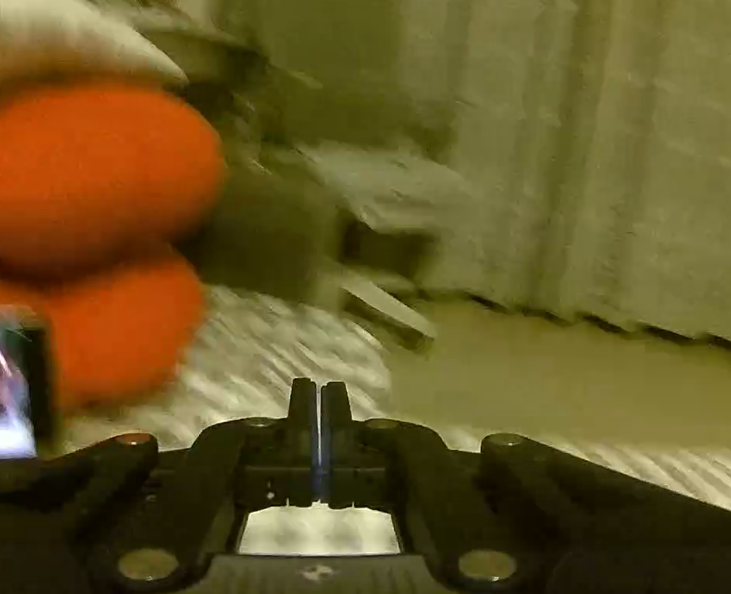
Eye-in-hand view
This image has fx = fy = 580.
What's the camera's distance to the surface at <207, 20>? 175 cm
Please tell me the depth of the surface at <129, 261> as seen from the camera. 46 cm
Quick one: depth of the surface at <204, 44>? 126 cm
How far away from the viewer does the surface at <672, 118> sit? 173 cm
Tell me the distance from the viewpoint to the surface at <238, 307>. 63 cm
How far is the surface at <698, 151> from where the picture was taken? 176 cm
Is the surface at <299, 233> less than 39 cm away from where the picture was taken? no
